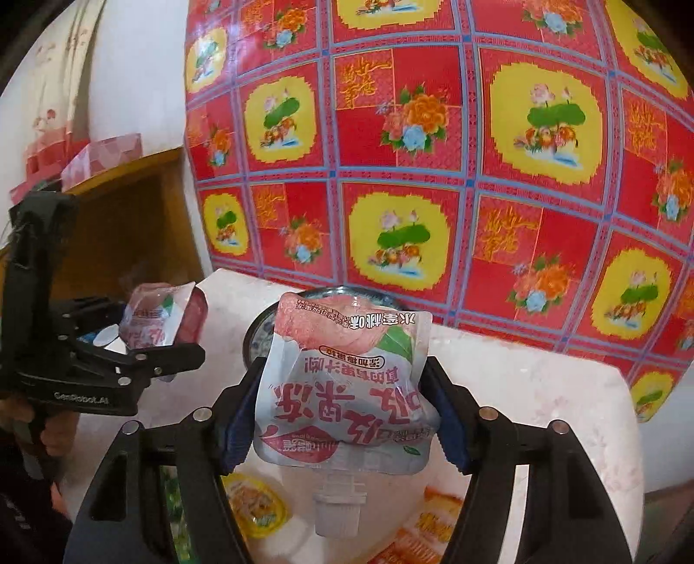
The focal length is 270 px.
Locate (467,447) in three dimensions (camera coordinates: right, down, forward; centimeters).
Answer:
(3.5, 4.6, 6.3)

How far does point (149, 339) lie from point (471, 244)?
28.8cm

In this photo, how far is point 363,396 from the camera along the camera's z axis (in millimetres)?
85

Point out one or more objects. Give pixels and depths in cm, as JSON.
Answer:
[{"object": "pink-and-white spouted jelly pouch", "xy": [347, 382], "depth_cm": 8.8}]

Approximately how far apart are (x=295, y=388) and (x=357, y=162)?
23.9 centimetres

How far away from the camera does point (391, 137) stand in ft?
0.737

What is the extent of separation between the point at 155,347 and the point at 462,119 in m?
0.292

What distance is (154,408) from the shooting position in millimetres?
184

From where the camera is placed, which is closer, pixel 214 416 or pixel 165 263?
pixel 214 416

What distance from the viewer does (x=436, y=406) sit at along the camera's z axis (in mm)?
90

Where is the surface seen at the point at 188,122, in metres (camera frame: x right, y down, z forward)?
(-0.273, -0.287, 0.325)

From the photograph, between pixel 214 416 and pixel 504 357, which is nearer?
pixel 214 416

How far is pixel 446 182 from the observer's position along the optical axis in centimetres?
22.4

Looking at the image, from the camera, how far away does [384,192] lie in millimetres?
260

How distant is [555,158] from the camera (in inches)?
6.21

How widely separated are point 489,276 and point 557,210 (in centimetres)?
10.1

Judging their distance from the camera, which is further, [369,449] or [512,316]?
[512,316]

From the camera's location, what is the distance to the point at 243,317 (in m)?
0.309
